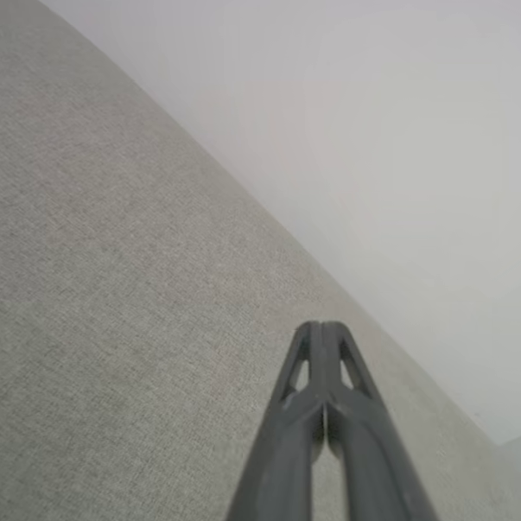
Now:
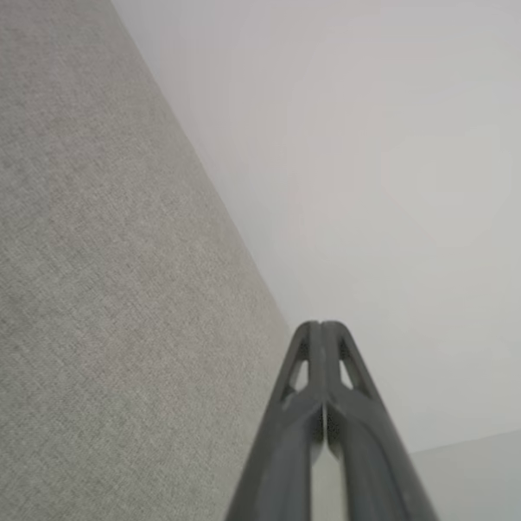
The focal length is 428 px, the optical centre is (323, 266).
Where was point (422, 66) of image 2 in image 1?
[427, 35]
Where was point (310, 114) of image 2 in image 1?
[337, 120]
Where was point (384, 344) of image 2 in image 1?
[484, 315]
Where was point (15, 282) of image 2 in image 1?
[128, 335]
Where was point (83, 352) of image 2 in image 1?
[197, 379]
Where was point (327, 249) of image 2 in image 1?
[396, 240]
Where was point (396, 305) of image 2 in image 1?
[482, 273]
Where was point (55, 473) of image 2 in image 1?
[202, 483]
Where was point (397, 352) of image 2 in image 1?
[500, 320]
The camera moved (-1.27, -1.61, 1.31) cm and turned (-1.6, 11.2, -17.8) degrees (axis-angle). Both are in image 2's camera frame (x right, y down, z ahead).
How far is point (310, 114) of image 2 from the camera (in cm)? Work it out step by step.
In image 1: (337, 120)
Lens distortion: small
With the camera's turn undone = (337, 120) rotated by (1.6, -11.2, 17.8) degrees = (301, 105)
Shift in x = 301 − 310 = -9 px, too small to triangulate
Depth by eye ≈ 57.1 cm
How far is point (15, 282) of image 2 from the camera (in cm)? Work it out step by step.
In image 1: (128, 335)
Lens distortion: small
With the camera's turn undone = (128, 335) rotated by (1.6, -11.2, 17.8) degrees = (5, 246)
Shift in y = 246 − 282 = -36 px
Pixels from centre = 246 − 266 = -20 px
Depth = (focal length × move down − pixels from centre × move ahead) / shift = (428 × (-1.61) − (-20) × 1.31) / (-36) = (-689.08 − (-26.2)) / (-36) = -662.88 / (-36) = 18.4 cm
